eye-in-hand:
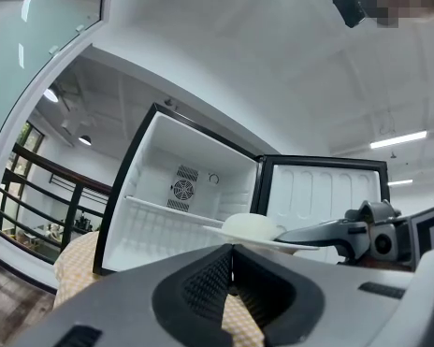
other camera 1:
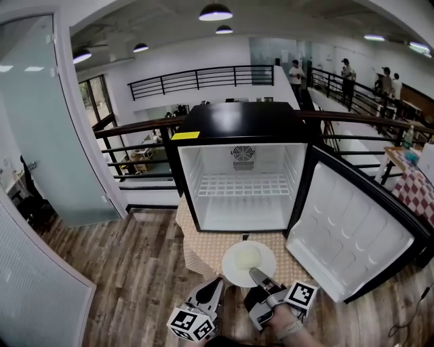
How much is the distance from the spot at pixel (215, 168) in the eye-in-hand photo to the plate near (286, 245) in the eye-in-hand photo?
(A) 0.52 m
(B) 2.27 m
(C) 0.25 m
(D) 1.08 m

A

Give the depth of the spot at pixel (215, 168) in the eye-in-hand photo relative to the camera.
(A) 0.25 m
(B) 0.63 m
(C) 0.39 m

B

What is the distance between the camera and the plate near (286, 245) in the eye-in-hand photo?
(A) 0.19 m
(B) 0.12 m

B

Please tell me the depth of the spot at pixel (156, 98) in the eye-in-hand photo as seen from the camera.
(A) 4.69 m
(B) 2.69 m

B

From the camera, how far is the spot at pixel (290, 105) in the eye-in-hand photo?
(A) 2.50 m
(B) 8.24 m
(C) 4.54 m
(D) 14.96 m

A

